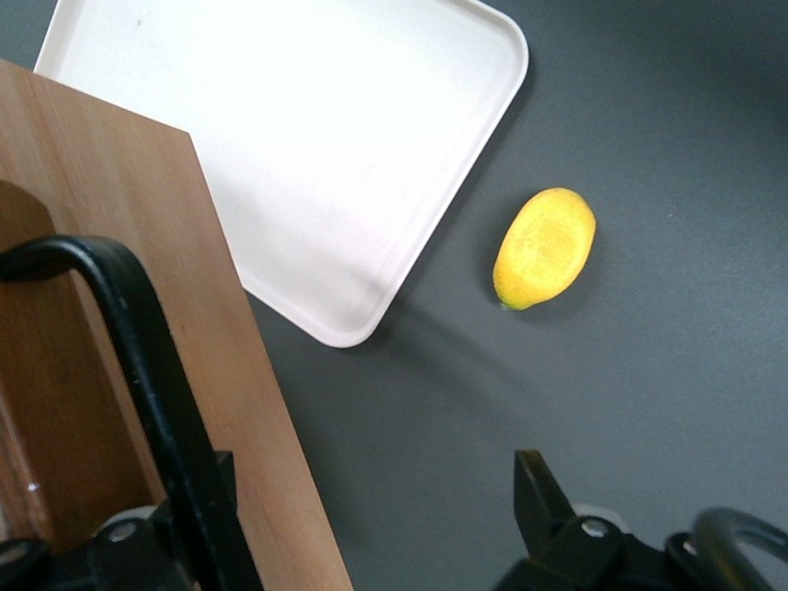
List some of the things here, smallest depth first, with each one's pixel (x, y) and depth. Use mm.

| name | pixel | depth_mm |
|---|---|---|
| brown wooden box | [74, 453] | 120 |
| yellow lemon | [547, 245] | 301 |
| white plastic tray | [331, 138] | 364 |

